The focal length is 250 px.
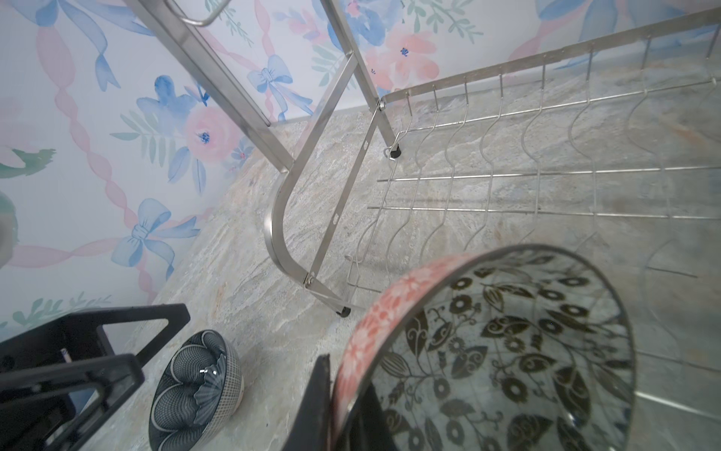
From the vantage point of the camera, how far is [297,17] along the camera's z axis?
1.449ft

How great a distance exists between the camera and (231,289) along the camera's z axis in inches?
16.42

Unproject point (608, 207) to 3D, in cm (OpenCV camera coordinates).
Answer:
(23.4, -1.5, 22.0)

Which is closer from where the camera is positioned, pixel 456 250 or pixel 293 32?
pixel 456 250

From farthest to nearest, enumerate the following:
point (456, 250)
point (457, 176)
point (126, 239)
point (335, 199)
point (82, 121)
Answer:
1. point (126, 239)
2. point (82, 121)
3. point (335, 199)
4. point (457, 176)
5. point (456, 250)

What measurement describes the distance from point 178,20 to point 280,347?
30.3cm

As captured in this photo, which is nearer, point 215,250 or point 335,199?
point 335,199

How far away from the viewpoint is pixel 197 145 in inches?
24.41

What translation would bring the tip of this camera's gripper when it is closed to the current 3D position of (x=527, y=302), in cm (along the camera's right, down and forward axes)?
(8.0, -2.0, 1.3)

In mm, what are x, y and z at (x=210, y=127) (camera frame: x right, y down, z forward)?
(-331, -232, 639)

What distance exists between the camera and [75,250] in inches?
18.53

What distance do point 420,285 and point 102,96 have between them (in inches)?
26.40

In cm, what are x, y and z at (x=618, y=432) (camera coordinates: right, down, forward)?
(10.7, 7.4, 9.7)

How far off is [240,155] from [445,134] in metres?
0.561

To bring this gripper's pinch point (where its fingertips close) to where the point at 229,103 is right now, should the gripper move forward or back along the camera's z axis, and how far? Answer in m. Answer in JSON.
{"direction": "forward", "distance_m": 0.074}

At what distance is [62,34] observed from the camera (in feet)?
1.410

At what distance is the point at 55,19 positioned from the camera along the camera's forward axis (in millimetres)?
422

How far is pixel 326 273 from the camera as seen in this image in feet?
1.105

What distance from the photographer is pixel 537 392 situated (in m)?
0.112

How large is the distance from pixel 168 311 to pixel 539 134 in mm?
405

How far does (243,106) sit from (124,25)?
551 millimetres

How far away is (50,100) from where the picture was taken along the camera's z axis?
0.426m

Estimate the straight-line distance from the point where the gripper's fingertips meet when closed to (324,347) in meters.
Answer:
0.207

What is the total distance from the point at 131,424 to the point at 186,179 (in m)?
0.452

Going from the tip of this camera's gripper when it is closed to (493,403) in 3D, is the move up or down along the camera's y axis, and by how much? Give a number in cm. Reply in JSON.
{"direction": "down", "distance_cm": 2.6}

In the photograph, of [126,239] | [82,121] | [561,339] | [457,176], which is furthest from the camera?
[126,239]
